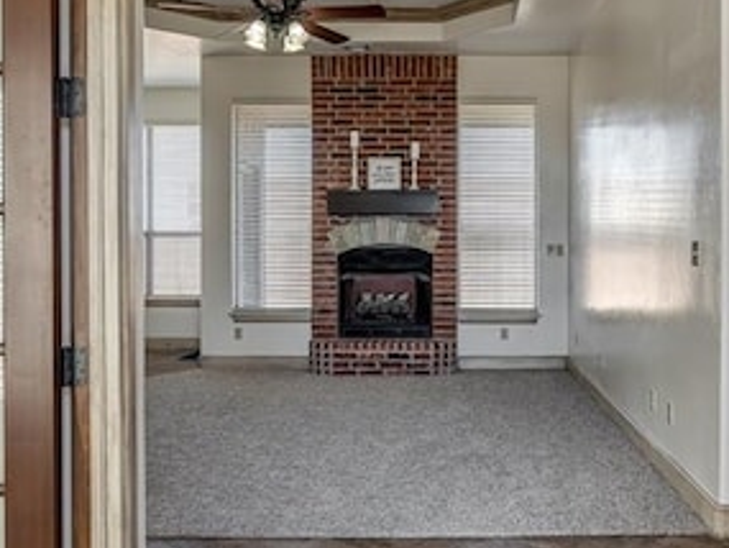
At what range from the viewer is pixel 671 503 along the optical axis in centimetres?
333

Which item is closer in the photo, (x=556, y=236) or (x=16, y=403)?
(x=16, y=403)

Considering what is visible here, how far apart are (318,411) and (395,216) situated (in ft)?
6.71

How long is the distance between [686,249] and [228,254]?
4.76 meters

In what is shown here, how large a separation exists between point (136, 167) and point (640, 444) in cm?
309

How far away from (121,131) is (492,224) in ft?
17.5

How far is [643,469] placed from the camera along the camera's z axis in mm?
3830

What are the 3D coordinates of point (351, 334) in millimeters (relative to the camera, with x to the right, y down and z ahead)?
(-86, 512, 7019)

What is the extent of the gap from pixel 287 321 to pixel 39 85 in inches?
211

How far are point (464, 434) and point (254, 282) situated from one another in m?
3.18

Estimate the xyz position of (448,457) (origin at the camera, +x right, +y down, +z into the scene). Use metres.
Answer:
(0.46, 0.95, 4.21)

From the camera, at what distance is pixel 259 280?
24.0ft

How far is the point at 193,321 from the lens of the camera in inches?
339

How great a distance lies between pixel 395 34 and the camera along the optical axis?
20.9ft

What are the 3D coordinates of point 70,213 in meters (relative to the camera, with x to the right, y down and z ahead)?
(-0.70, -0.15, 2.00)

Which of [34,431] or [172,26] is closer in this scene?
[34,431]

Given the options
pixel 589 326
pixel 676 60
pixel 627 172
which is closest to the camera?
pixel 676 60

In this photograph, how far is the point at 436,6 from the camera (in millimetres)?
6156

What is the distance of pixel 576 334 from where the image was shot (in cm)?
650

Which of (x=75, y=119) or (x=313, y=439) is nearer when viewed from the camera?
(x=75, y=119)

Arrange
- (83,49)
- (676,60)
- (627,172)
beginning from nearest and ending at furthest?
1. (83,49)
2. (676,60)
3. (627,172)

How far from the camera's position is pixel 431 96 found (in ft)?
22.6

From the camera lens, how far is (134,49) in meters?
2.06
